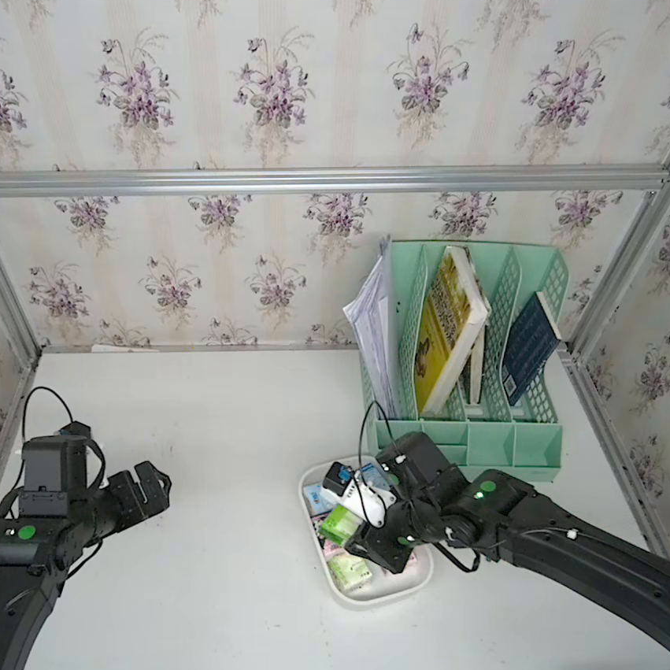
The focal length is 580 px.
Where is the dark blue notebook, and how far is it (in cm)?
(533, 338), 106.1 cm
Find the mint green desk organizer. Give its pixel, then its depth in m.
(482, 417), 1.122 m
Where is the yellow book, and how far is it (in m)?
(456, 309), 0.961 m
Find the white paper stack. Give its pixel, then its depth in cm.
(370, 310), 87.9 cm
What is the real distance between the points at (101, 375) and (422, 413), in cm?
68.1
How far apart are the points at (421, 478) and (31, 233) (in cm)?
84.5
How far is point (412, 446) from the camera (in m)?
0.630
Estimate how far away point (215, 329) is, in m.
1.233
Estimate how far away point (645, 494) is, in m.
1.064
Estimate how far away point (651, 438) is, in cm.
105.7
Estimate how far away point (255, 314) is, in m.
1.211
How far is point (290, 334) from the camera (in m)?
1.244
